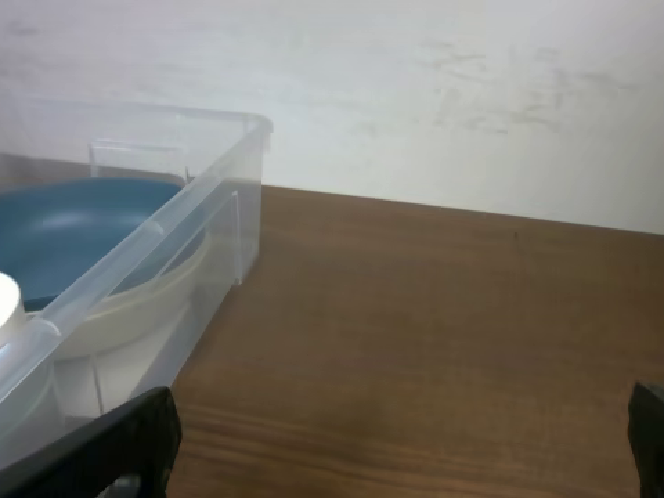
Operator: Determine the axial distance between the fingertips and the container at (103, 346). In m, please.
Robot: 0.128
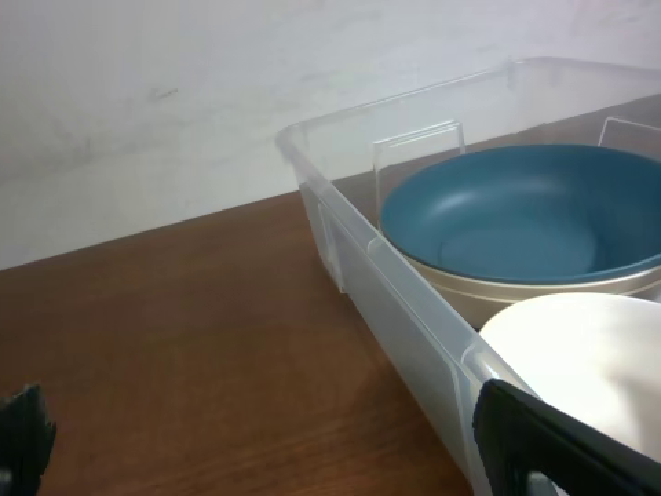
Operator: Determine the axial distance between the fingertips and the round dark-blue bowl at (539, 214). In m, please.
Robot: 0.288
